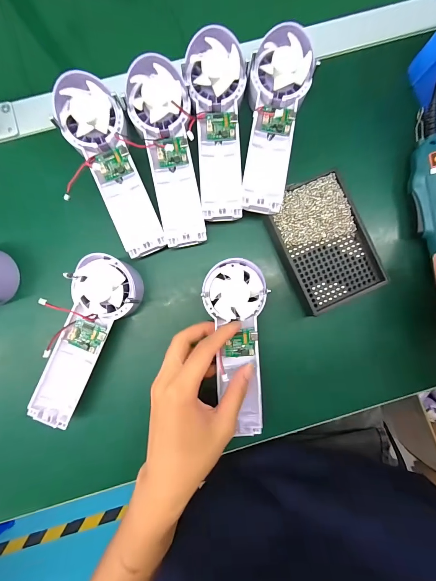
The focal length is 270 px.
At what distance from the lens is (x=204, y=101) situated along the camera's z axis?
28.0cm

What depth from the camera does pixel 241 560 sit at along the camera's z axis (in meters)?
0.256

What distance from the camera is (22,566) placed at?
145.2cm

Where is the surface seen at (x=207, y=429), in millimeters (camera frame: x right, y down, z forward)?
(-9, 115, 224)

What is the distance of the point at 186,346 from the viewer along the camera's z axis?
260mm

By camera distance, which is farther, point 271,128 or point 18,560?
point 18,560

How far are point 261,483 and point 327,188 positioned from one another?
1.162 ft

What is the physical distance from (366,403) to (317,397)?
2.29 inches

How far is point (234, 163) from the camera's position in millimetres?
282

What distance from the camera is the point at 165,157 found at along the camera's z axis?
27.6 cm

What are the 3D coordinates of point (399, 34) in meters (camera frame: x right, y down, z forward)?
(0.195, -0.275, 0.290)

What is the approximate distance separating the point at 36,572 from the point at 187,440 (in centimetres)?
214.5

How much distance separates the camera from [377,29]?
11.81 inches

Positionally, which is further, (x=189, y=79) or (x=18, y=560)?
(x=18, y=560)

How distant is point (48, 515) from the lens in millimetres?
1020

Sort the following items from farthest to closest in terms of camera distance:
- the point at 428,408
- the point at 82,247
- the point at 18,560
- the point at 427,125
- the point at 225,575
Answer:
the point at 18,560 > the point at 428,408 > the point at 82,247 > the point at 427,125 > the point at 225,575

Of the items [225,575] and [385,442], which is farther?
[385,442]

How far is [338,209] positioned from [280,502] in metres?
0.327

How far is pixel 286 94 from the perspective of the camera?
281 mm

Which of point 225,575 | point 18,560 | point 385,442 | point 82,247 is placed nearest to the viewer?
point 225,575

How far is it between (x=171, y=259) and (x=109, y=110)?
159 millimetres

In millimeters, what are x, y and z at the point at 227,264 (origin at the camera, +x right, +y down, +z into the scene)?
(10, -26, 273)

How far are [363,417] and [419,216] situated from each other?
0.303 metres
